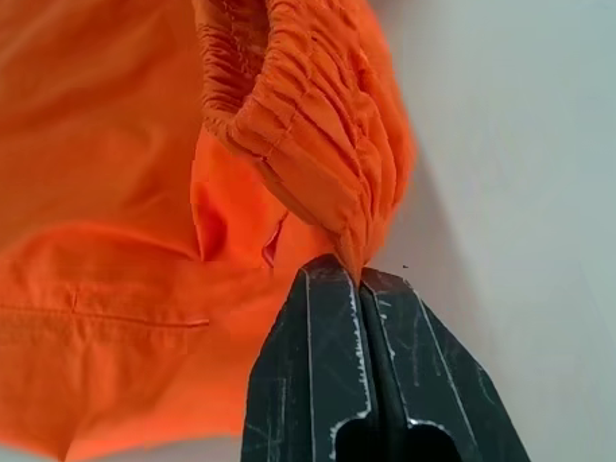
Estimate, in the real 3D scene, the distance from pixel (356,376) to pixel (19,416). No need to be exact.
6 inches.
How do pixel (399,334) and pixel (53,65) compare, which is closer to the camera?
Pixel (399,334).
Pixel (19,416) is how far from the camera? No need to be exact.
7 inches.
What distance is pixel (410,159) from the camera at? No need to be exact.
4 inches.
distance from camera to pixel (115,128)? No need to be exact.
9 inches.
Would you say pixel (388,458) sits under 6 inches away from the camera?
Yep.
